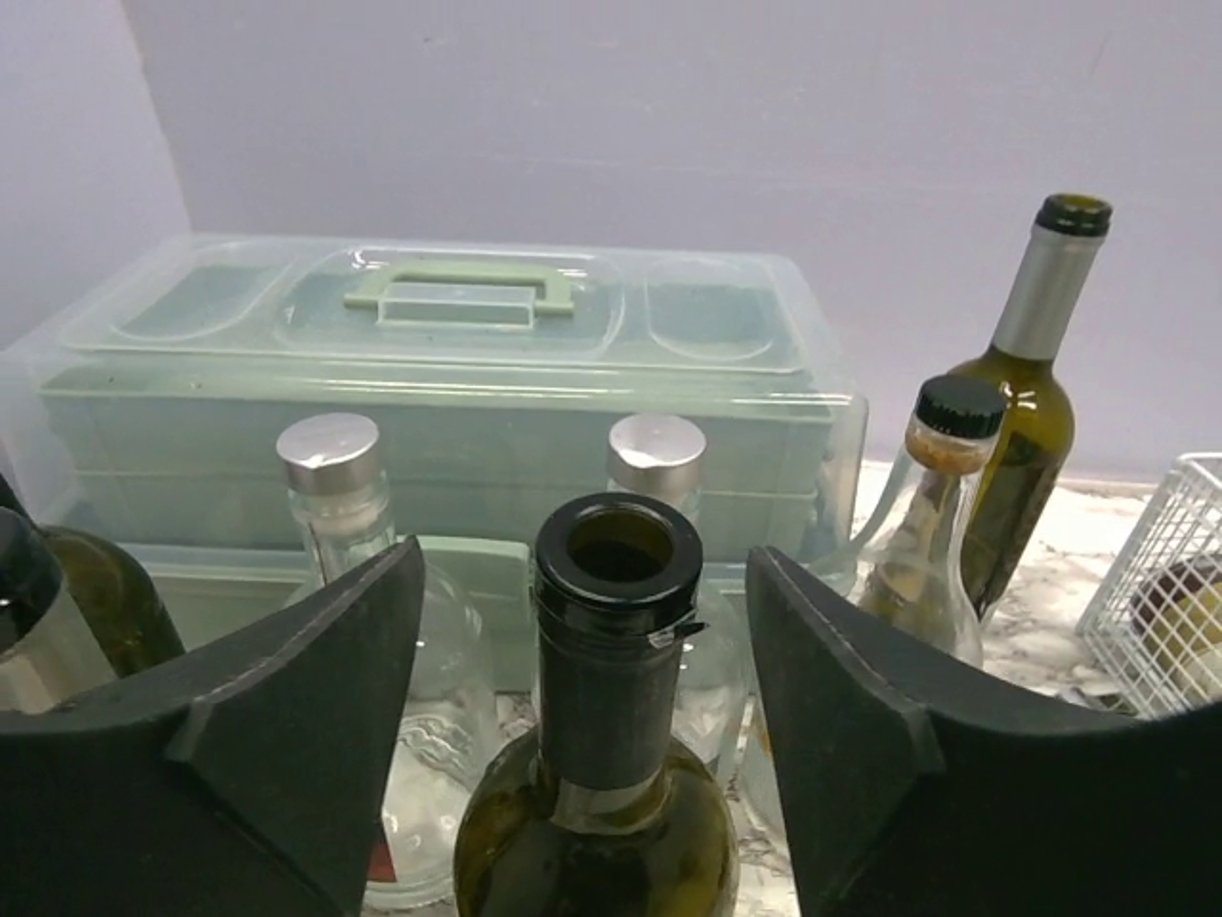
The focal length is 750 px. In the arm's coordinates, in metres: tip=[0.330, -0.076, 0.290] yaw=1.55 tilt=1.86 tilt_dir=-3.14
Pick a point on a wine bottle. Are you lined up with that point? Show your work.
Wine bottle: pixel (596, 816)
Where the gripper would land, going straight down: (583, 562)
Offset right in the image: about 0.005 m
Offset up in the image: about -0.021 m
Image right, in the arm's axes = (cos(yaw), sin(yaw)) = (cos(1.55), sin(1.55)) = (0.021, 1.000)
Image up, in the arm's axes = (-sin(yaw), cos(yaw)) = (-1.000, 0.021)
Move = offset right * image right + offset up * image up = 0.005 * (0.021, 1.000) + (-0.021) * (-1.000, 0.021) = (0.021, 0.005) m
Target = tip + move = (0.330, -0.076) + (0.021, 0.005) = (0.351, -0.071) m
Distance to move = sqrt(0.021^2 + 0.005^2) = 0.022 m
Lined up (within 0.02 m)? 0.022 >= 0.02, so no
